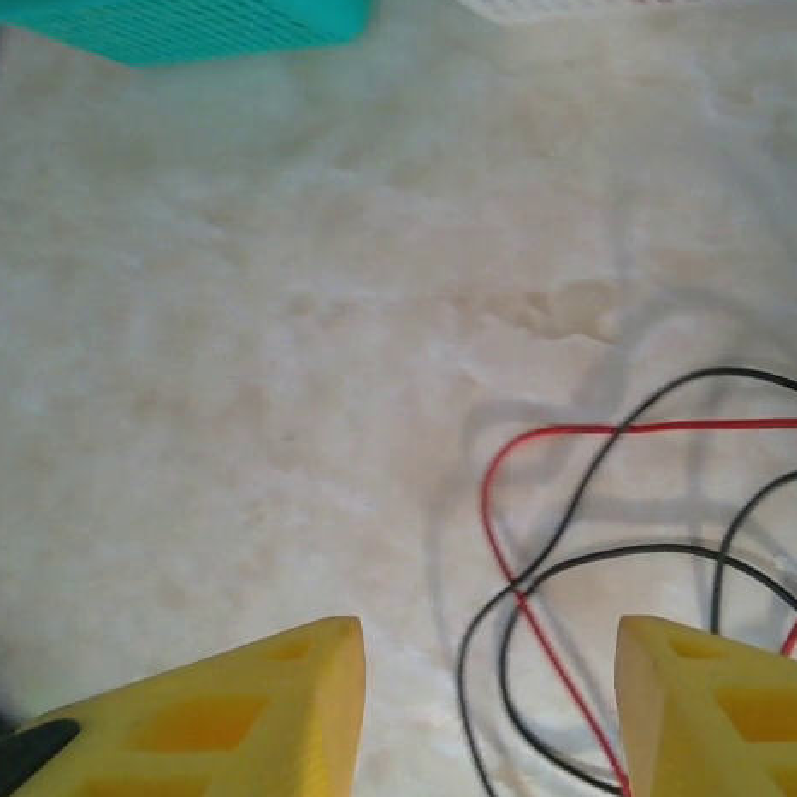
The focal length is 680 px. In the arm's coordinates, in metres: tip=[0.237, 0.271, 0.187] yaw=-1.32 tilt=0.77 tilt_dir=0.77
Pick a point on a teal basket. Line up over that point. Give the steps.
Teal basket: pixel (137, 21)
Spot straight below the gripper: (694, 576)
Error right in the image ≈ -0.244 m
Error up in the image ≈ 0.272 m
Image right, in the arm's axes = (cos(yaw), sin(yaw)) = (cos(-1.32), sin(-1.32)) = (0.248, -0.969)
Image up, in the arm's axes = (-sin(yaw), cos(yaw)) = (0.969, 0.248)
Move = error right × image right + error up × image up = -0.244 × (0.248, -0.969) + 0.272 × (0.969, 0.248) = (0.203, 0.304) m
Target = tip + move = (0.237, 0.271) + (0.203, 0.304) = (0.440, 0.575) m
Length of the move = √(0.203² + 0.304²) = 0.366 m
Already lined up (within 0.02 m)? 0.366 ≥ 0.02, so no
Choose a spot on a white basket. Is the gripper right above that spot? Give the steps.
White basket: pixel (517, 4)
Spot straight below the gripper: (694, 576)
Error right in the image ≈ -0.054 m
Error up in the image ≈ 0.242 m
Image right, in the arm's axes = (cos(yaw), sin(yaw)) = (cos(-1.32), sin(-1.32)) = (0.248, -0.969)
Image up, in the arm's axes = (-sin(yaw), cos(yaw)) = (0.969, 0.248)
Move = error right × image right + error up × image up = -0.054 × (0.248, -0.969) + 0.242 × (0.969, 0.248) = (0.221, 0.112) m
Target = tip + move = (0.237, 0.271) + (0.221, 0.112) = (0.458, 0.383) m
Length of the move = √(0.221² + 0.112²) = 0.248 m
Lined up (within 0.02 m)? 0.248 ≥ 0.02, so no
